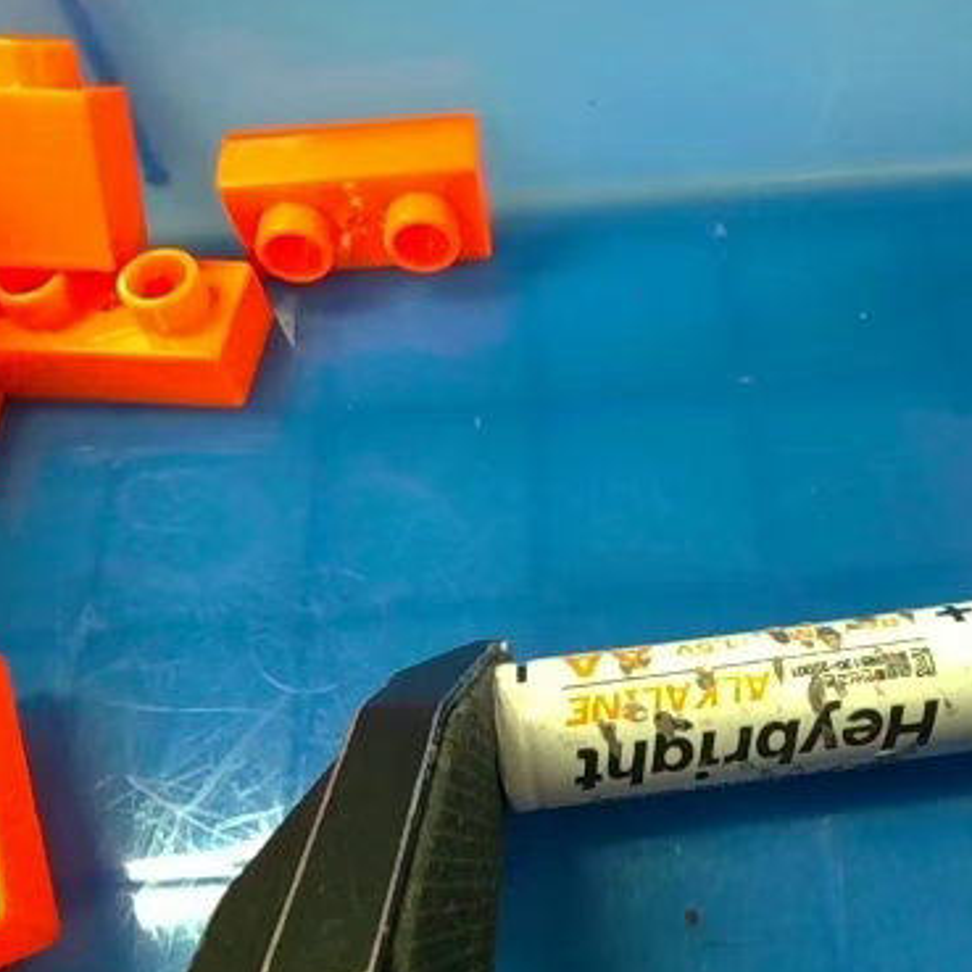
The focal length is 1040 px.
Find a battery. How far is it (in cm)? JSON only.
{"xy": [757, 704], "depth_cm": 9.5}
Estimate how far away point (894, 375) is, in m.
0.127
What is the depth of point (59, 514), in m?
0.121
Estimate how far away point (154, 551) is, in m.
0.119
